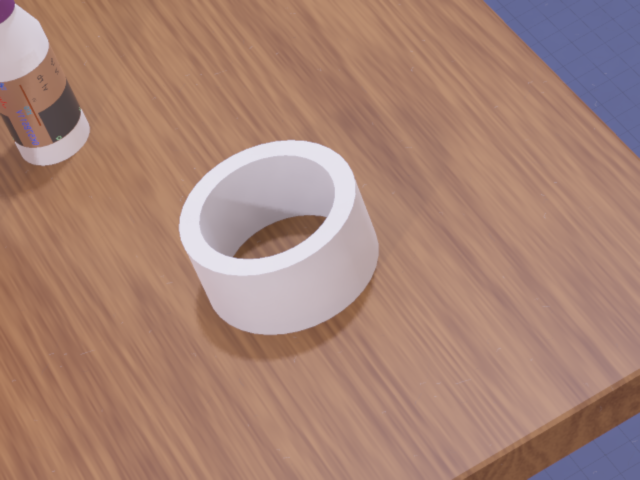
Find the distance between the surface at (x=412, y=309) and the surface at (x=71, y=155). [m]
0.27 m.
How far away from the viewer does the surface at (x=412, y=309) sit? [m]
1.21 m.
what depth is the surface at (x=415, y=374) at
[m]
1.17 m.
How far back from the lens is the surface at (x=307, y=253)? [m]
1.19 m.
